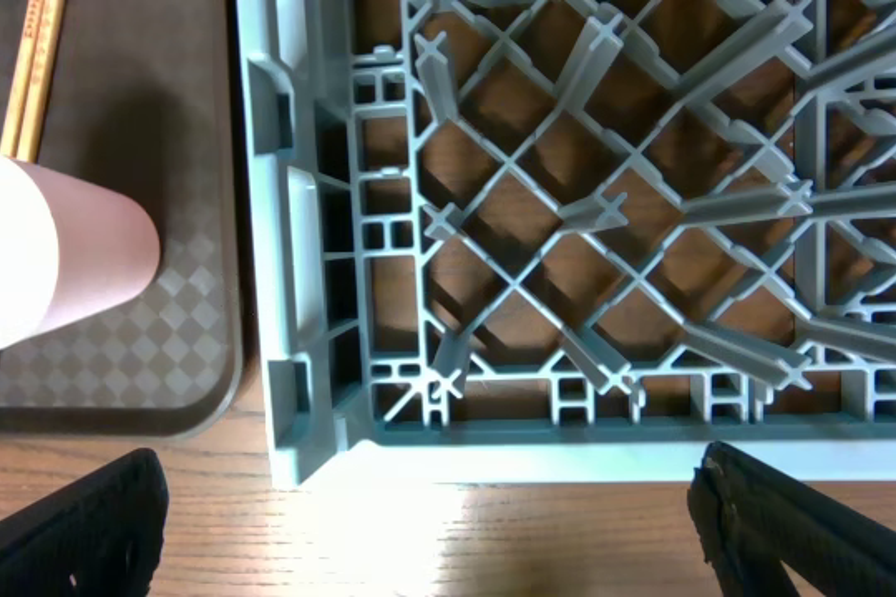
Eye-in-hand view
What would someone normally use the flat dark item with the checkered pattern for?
It is a tray, normally used for carrying or serving food and drinks.
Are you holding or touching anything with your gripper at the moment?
No, my gripper fingers are open with nothing between them.
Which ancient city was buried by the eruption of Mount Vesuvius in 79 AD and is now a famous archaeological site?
Pompeii was buried by that eruption.
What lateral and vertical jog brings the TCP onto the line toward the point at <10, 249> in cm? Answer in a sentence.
You point straight at the point at <10, 249> after moving 14.9 centimetres left and 0.6 centimetres up.
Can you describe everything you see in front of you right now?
A blue-gray plastic rack with a crisscross lattice and upright posts sits on a wood-grain surface. To its left is a dark tray with a checkered pattern, holding a pale pink cup-like object and a pair of light wooden sticks. Two black gripper fingers show at the bottom corners of the view.
